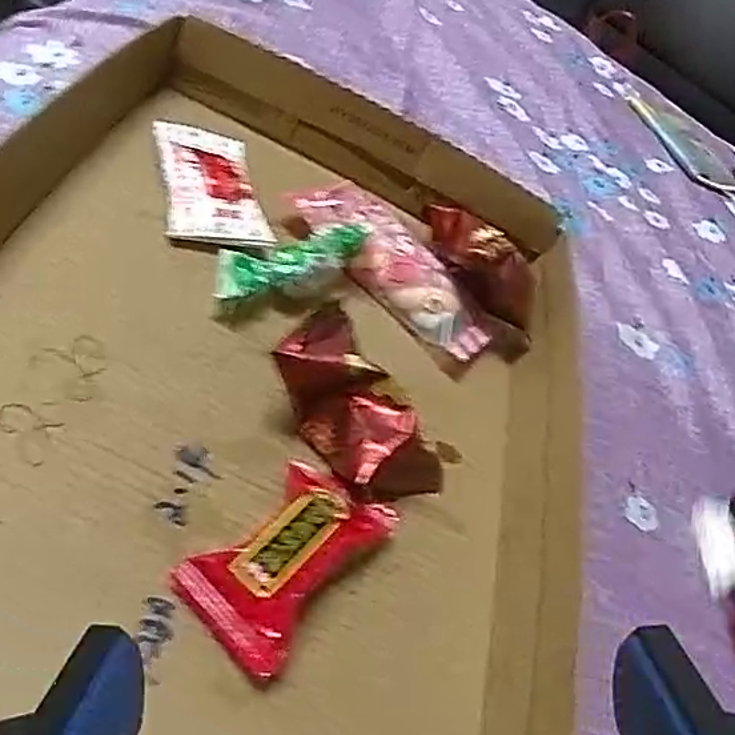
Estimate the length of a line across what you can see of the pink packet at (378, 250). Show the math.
Physical span ≈ 9.1 cm
Endpoints: (319, 189), (478, 352)
Span in pixels = √((478 - 319)² + (352 - 189)²) = 228 px
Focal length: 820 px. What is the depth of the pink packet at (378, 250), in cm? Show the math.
Distance = focal length · physical span / span in pixels = 820 · 9.1 / 228 = 32.7 cm
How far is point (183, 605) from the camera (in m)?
0.203
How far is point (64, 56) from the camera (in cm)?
31.4
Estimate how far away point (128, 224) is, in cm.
27.9
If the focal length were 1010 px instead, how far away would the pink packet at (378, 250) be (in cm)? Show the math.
Distance = focal length · physical span / span in pixels = 1010 · 9.1 / 228 = 40.3 cm
